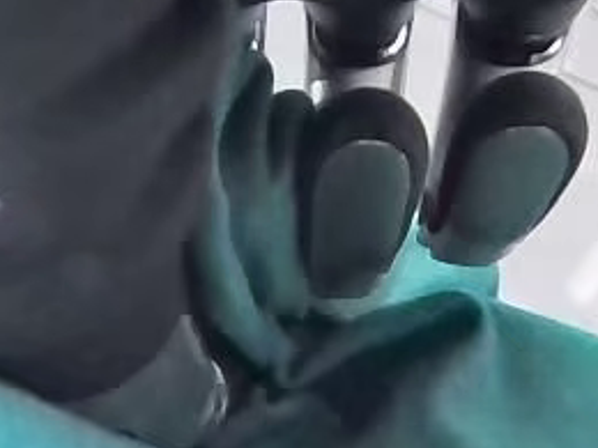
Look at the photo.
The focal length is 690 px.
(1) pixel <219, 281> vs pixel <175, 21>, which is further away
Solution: Pixel <219, 281> is further.
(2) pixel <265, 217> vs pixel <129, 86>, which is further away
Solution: Pixel <265, 217> is further.
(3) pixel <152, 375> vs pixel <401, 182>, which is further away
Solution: Pixel <401, 182> is further.
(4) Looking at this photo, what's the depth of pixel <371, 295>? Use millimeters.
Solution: 103 mm.
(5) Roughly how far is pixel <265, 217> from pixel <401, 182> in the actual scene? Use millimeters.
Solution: They're about 18 mm apart.
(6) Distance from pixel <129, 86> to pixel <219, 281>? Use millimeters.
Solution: Roughly 32 mm.
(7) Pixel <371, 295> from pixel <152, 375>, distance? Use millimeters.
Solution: The distance is about 40 mm.
